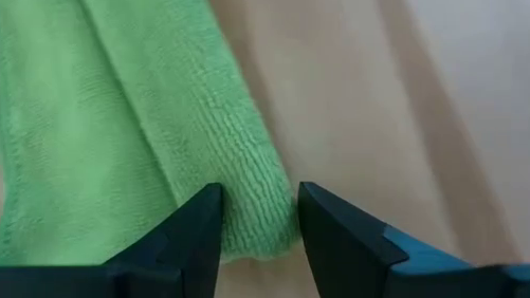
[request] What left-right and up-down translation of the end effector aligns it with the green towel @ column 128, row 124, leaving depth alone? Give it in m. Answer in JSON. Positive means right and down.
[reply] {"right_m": -0.048, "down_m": -0.015}
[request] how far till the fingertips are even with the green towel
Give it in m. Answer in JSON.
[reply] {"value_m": 0.030}
